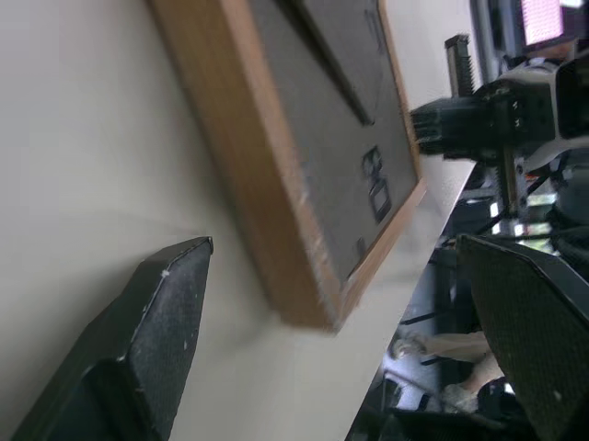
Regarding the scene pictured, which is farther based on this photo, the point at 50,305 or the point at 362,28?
the point at 362,28

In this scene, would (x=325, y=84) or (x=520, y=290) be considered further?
(x=325, y=84)

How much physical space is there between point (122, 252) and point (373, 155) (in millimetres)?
105

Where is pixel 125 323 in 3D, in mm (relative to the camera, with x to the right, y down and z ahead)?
(-29, 17, 61)

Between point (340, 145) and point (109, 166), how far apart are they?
7.5cm

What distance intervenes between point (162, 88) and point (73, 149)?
0.090 feet

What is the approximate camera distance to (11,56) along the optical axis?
68 millimetres

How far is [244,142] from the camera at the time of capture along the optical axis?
0.10m

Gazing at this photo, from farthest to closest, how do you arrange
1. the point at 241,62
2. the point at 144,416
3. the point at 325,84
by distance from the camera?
1. the point at 325,84
2. the point at 241,62
3. the point at 144,416

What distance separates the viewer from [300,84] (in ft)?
0.35

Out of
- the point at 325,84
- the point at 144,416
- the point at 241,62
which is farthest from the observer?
the point at 325,84

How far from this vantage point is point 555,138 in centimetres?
21.7

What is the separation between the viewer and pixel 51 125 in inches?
2.86

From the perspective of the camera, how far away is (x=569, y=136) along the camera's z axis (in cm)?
21.2

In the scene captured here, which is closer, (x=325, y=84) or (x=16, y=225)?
(x=16, y=225)

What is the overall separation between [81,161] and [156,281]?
32 mm

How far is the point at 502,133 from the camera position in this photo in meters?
0.23

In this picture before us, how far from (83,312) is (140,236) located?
0.02 metres

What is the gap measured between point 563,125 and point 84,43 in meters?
0.25

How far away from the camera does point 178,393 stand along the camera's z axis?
0.07 metres

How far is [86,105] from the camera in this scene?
0.255ft

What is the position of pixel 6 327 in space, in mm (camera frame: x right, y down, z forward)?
(-52, 19, 65)

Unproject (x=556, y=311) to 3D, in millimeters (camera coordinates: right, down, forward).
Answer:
(46, 16, 63)
